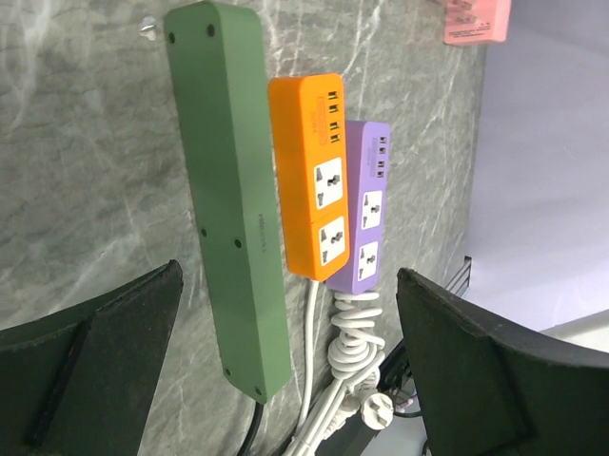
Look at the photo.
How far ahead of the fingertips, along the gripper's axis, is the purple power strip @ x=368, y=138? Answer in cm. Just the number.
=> 18.3
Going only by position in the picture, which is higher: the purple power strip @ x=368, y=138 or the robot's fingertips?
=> The purple power strip @ x=368, y=138
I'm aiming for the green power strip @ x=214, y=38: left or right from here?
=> left
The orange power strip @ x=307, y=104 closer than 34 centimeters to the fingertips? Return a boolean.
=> True
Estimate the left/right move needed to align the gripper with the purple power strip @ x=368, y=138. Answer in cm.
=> right: 6.0
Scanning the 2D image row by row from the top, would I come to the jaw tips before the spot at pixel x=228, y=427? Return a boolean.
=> True
